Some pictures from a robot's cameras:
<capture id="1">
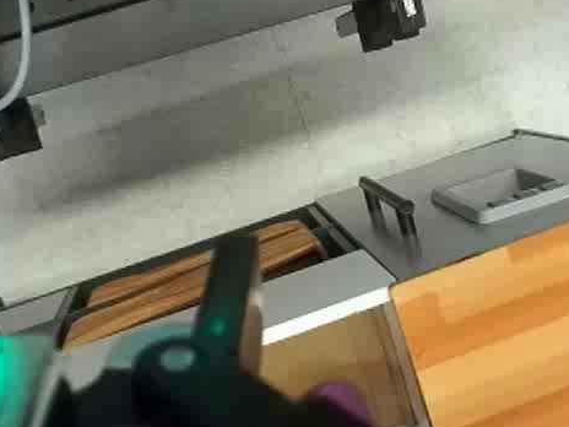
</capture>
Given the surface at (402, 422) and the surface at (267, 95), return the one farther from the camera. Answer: the surface at (267, 95)
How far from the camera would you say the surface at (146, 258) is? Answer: 4.2 feet
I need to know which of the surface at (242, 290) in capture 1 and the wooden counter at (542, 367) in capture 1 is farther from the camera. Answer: the wooden counter at (542, 367) in capture 1
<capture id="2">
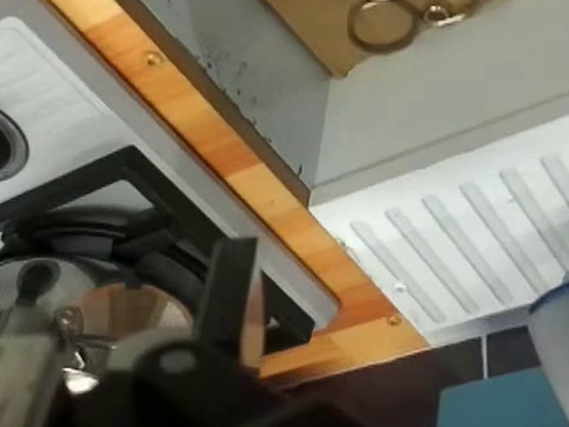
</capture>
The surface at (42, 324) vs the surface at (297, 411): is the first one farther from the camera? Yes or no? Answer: yes
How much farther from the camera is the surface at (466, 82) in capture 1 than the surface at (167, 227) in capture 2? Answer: 3.0 feet
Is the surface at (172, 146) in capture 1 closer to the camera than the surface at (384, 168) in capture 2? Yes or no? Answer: no
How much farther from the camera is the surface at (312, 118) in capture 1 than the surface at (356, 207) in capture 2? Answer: 2.9 feet
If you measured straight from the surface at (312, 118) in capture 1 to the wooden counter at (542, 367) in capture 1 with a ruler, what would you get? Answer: 2.1 feet
